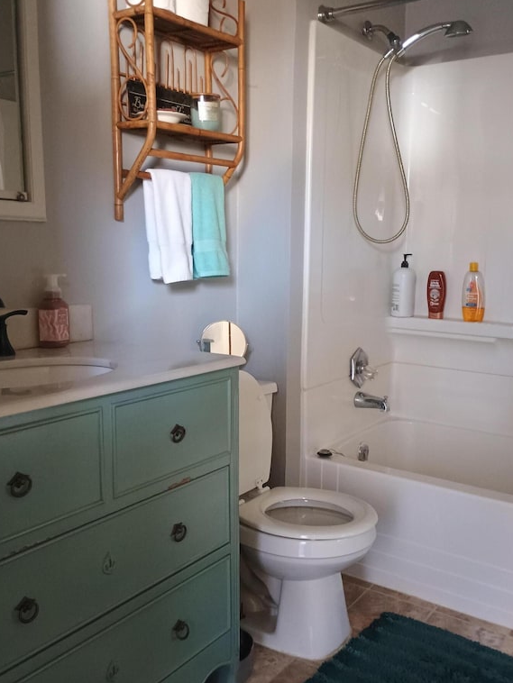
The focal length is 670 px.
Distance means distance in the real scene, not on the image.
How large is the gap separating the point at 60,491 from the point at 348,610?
1.40 m

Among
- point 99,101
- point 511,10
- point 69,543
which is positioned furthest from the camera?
point 511,10

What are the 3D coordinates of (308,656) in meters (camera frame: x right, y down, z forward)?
(0.16, 0.97, 2.04)

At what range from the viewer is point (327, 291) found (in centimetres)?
260

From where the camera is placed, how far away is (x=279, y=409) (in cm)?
241

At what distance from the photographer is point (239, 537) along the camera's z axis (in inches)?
74.5

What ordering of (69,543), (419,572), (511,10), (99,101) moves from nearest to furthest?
1. (69,543)
2. (99,101)
3. (419,572)
4. (511,10)

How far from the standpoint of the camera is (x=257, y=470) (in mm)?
2194

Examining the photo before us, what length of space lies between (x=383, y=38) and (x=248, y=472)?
1943mm

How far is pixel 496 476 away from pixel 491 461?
65 mm

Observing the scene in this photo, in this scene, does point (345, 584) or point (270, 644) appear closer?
point (270, 644)

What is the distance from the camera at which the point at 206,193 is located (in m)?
2.19

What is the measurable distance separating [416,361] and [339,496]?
1.12 m

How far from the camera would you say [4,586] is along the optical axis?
1177 millimetres

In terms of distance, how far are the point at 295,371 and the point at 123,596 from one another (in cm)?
119

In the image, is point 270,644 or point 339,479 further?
point 339,479

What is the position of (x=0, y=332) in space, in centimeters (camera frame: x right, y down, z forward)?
(-64, -2, 167)

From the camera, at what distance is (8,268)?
176 cm

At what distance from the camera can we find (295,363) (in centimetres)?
245

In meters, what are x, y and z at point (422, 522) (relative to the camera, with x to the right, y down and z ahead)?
(0.59, 0.64, 2.36)

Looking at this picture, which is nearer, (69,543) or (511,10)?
(69,543)

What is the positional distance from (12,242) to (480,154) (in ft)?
6.75

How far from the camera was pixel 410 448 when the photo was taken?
3099 mm
